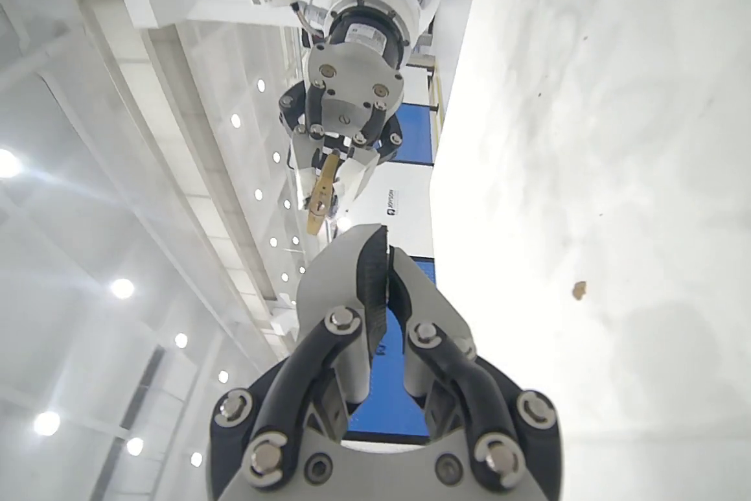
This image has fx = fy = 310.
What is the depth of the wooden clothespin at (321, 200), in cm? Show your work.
Real size ~ 5.3 cm
Edge pixels: (312, 235), (335, 153)
Apparent size = sqrt((335 - 312)**2 + (235 - 153)**2) = 85 px
Distance = focal length * real size / apparent size = 310 * 5.3 / 85 = 19.3 cm
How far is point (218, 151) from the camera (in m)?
4.196
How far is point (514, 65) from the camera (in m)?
0.323
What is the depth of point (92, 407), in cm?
287.9
